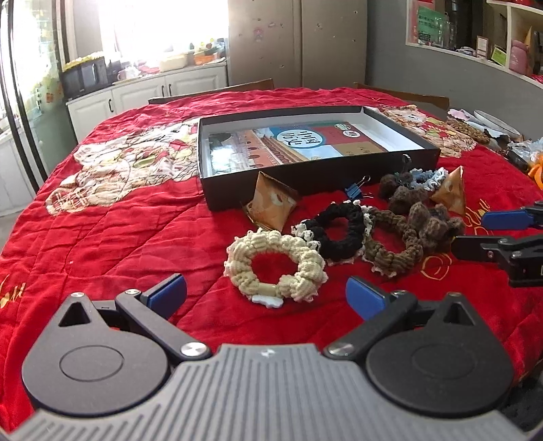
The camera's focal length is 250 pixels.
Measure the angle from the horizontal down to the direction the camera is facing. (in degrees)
41

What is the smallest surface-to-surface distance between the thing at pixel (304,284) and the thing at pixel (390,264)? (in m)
0.04

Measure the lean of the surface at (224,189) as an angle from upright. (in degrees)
3

